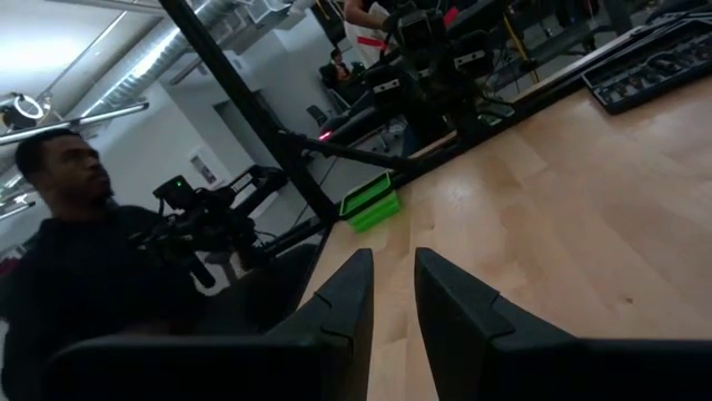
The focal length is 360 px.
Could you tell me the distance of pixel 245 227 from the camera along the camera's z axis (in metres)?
0.902

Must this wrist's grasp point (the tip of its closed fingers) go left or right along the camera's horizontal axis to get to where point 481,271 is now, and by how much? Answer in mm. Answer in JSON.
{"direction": "right", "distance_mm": 121}

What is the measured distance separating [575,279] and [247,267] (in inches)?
30.67

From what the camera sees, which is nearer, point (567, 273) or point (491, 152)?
point (567, 273)

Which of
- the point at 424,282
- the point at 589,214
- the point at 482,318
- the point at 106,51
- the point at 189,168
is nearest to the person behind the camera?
the point at 482,318

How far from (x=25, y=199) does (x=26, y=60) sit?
1855mm

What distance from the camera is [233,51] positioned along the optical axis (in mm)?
5251

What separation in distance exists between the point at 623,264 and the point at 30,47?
4.940 m

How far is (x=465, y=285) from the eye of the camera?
7.9cm

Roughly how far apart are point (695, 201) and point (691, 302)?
11.4 centimetres

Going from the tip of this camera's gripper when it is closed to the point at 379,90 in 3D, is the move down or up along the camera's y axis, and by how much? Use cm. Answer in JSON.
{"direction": "up", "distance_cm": 19.7}

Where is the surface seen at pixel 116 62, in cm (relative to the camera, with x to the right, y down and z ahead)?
(-295.6, -168.2, 435.3)

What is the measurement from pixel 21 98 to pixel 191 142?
1734mm

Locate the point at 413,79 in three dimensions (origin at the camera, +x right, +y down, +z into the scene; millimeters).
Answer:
(81, -185, 550)

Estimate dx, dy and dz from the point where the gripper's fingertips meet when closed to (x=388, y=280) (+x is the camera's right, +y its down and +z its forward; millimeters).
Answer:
(28, 87, 379)

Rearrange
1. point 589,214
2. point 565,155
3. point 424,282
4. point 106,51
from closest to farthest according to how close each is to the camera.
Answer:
point 424,282 → point 589,214 → point 565,155 → point 106,51

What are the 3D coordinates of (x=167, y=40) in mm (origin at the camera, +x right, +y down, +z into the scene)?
(-2306, -1928, 4304)

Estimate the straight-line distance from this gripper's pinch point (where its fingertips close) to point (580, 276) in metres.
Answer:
0.273

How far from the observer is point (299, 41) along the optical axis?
5.356m

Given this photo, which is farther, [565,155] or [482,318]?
[565,155]

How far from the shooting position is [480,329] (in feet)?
0.206

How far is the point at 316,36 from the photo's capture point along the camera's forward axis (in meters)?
5.341

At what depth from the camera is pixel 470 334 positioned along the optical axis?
0.067 meters

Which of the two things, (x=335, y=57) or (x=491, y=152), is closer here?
(x=491, y=152)

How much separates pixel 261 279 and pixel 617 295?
2.245ft

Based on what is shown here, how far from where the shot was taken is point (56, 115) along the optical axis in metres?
4.246

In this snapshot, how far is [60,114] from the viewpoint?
4.399 meters
